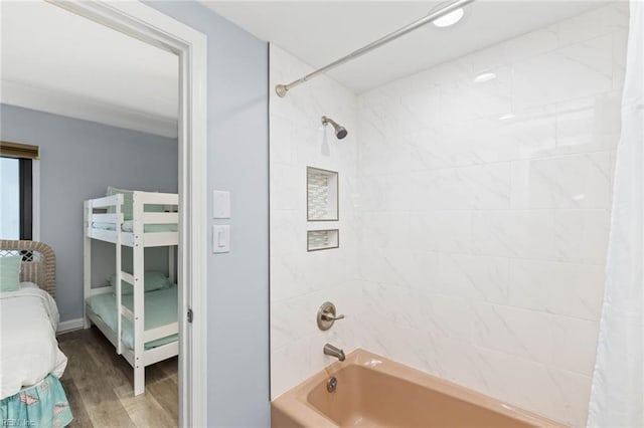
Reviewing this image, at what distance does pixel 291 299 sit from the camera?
161 cm

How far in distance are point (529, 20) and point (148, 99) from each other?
2.90 m

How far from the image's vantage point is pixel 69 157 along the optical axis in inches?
126

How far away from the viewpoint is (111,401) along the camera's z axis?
2066mm

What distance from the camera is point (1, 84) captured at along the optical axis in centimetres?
244

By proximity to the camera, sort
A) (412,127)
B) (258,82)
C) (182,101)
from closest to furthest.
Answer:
(182,101)
(258,82)
(412,127)

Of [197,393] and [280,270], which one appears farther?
[280,270]

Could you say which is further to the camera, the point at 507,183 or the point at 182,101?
the point at 507,183

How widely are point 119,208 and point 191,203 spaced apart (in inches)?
65.0

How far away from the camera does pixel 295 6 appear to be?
124 cm

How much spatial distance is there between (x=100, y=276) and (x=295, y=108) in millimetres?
3278

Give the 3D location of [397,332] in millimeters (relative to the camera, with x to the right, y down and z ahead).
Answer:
(478, 743, 1858)

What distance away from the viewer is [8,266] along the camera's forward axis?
2.65 m

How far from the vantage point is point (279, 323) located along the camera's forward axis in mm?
1541

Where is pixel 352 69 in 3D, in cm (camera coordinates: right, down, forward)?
(18, -86, 176)

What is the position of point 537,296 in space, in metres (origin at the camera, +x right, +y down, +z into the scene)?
(1.00, 0.39, 1.37)

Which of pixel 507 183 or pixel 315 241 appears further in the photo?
pixel 315 241

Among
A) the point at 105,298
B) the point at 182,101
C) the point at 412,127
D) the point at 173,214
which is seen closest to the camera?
the point at 182,101

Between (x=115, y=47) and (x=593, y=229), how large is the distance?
2740 mm

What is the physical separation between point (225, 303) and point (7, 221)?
3.20 meters

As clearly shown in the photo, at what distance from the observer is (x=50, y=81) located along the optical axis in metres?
2.38

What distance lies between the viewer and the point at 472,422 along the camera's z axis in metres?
1.49

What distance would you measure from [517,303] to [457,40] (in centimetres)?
133
